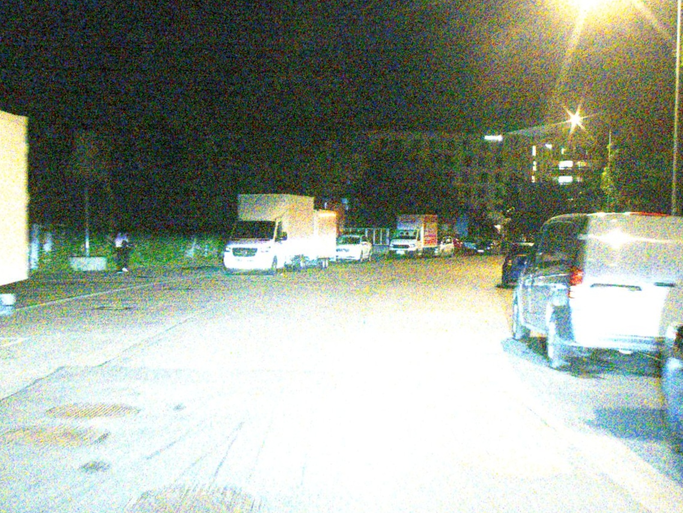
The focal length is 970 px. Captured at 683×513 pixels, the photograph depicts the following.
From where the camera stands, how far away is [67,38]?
124 feet

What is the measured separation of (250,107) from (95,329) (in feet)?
98.4

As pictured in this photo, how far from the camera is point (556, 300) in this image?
12244 mm

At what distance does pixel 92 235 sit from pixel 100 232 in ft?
2.49

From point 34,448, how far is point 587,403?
558cm

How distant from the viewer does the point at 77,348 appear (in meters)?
13.8

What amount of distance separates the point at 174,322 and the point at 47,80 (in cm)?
2143

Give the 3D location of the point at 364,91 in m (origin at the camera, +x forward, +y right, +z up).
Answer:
(59.11, 1.43, 9.59)

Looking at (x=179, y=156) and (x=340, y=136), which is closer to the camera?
(x=179, y=156)

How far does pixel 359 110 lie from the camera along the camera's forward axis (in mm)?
57946

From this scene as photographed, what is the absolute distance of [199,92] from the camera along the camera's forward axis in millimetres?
44642

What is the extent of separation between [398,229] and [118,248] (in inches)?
1526

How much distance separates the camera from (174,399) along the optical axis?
9596mm

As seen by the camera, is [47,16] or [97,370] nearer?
[97,370]

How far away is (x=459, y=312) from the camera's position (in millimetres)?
22469

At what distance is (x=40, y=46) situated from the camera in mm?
36092

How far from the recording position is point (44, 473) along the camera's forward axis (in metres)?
6.49

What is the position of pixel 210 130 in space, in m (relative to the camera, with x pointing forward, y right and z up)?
(41.80, -5.68, 5.20)

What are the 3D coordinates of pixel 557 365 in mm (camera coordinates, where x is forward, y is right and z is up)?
(12076, 2661, -1275)

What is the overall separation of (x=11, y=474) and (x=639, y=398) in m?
6.89

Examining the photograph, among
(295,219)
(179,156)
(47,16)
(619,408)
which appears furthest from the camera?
(179,156)

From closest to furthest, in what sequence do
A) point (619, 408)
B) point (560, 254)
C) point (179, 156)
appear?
1. point (619, 408)
2. point (560, 254)
3. point (179, 156)

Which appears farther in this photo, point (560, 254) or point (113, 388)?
point (560, 254)
